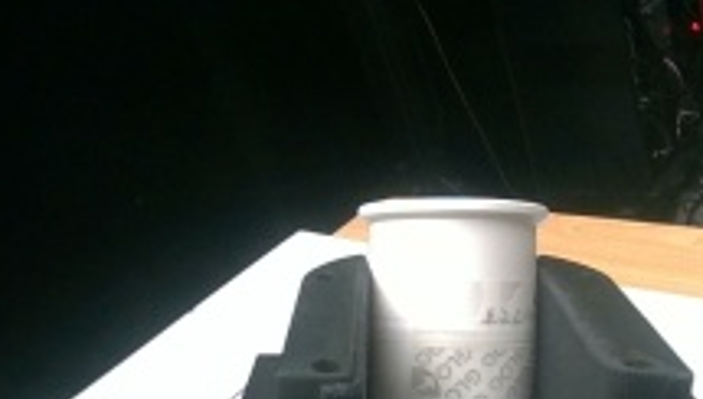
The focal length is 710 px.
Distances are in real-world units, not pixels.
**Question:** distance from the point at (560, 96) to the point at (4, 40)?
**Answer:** Roughly 1.05 metres

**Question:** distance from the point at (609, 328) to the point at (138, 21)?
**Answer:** Roughly 1.24 metres

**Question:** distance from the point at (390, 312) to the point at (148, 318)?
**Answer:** Roughly 1.23 metres

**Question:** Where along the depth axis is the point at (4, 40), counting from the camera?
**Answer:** Roughly 1.07 metres

